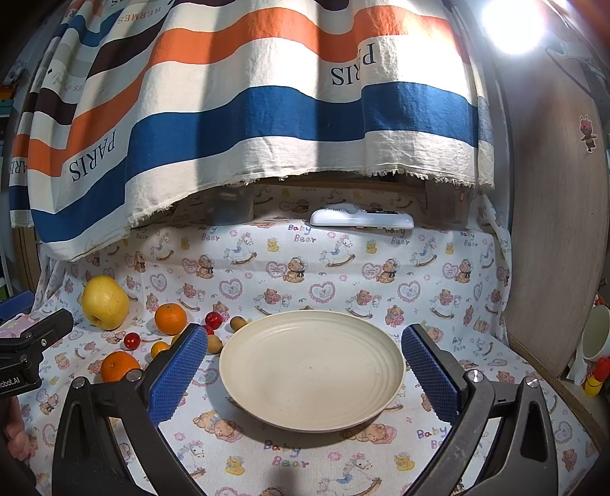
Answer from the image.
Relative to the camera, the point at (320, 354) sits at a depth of 10 inches.
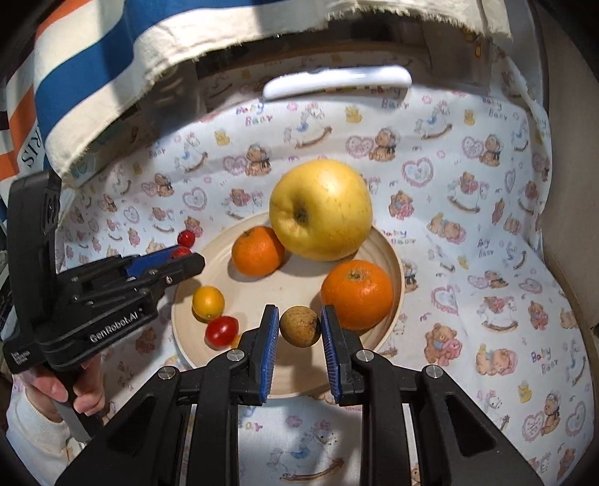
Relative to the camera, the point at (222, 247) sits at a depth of 9 inches.
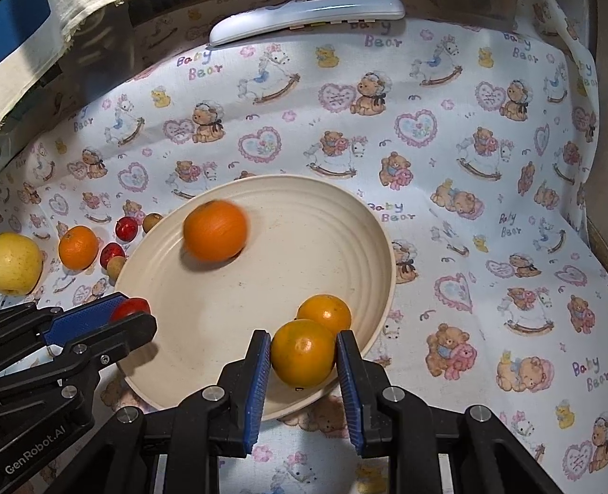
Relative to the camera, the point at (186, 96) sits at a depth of 8 inches.
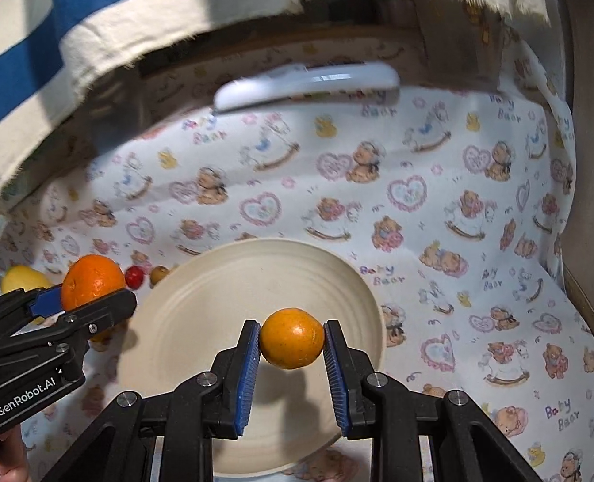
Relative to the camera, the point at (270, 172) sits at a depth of 9 inches.
